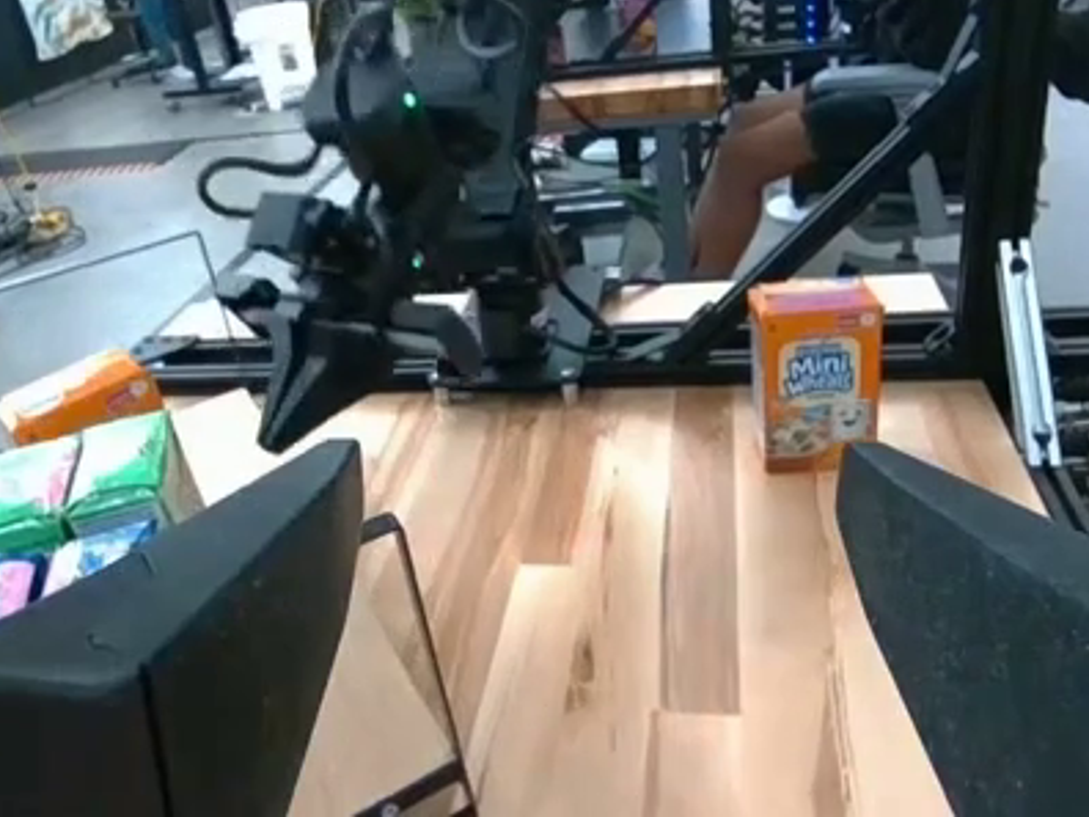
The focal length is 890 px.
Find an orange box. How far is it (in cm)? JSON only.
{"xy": [815, 317], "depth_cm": 55.1}
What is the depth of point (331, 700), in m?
0.426
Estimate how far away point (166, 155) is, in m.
4.988
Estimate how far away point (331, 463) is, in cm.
9.6
